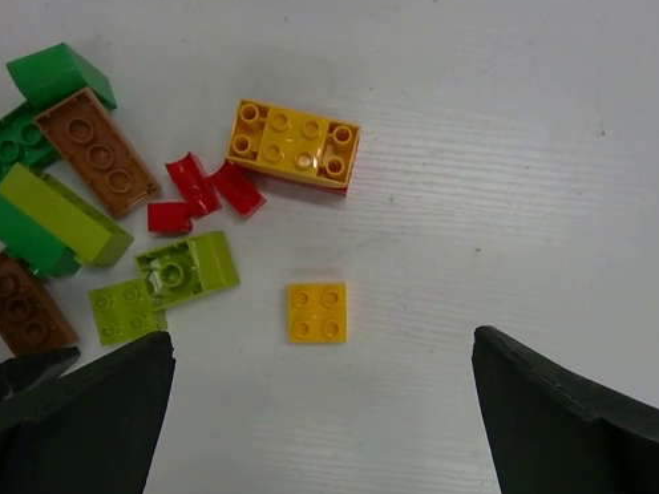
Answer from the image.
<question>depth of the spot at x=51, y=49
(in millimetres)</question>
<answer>264 mm</answer>
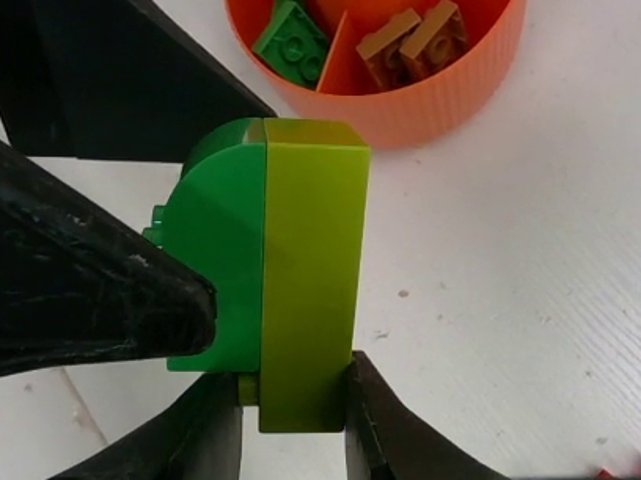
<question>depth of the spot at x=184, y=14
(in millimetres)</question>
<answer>437 mm</answer>
